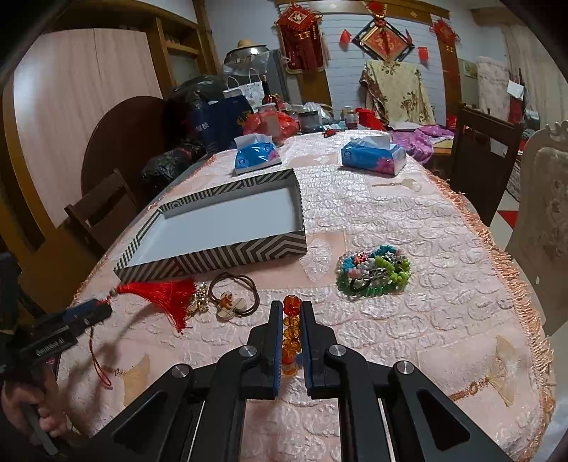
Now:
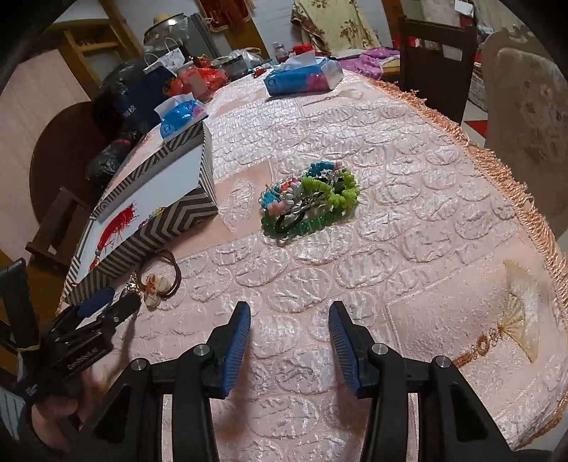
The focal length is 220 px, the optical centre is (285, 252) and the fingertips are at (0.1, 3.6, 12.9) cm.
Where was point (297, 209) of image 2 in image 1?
[367, 277]
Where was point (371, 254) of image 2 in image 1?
[411, 319]
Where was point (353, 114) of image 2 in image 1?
[411, 207]
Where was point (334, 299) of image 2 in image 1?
[384, 343]
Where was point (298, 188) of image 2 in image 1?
[372, 263]
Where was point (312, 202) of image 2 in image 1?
[378, 275]
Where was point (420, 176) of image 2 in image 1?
[452, 271]
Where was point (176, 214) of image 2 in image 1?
[275, 244]
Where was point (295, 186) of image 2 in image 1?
[371, 261]
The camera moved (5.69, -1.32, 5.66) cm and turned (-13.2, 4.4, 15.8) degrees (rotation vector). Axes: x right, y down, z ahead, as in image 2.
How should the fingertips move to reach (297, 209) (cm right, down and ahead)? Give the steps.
Same point in image 1: (367, 277)
Lens distortion: too large to triangulate
Depth ≈ 16.1 cm
Right of the camera = (x - centre x) × depth / focal length = (297 - 285) × 16.1 / 220 = 0.9 cm
Down from the camera = (y - centre y) × depth / focal length = (209 - 252) × 16.1 / 220 = -3.1 cm
From the fingertips = (right, down, depth) - fingertips = (0.9, -3.1, 16.1) - (0.1, 3.6, 12.9) = (0.8, -6.7, 3.2) cm
Between the fingers? no
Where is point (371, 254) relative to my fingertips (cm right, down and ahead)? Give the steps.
Same point in image 1: (411, 319)
Lens distortion: too large to triangulate
Depth ≈ 13.6 cm
Right of the camera ≈ 5.6 cm
Down from the camera ≈ 0.1 cm
From the fingertips = (right, down, depth) - fingertips = (5.6, 0.1, 13.6) - (0.1, 3.6, 12.9) = (5.5, -3.5, 0.7) cm
Between the fingers? no
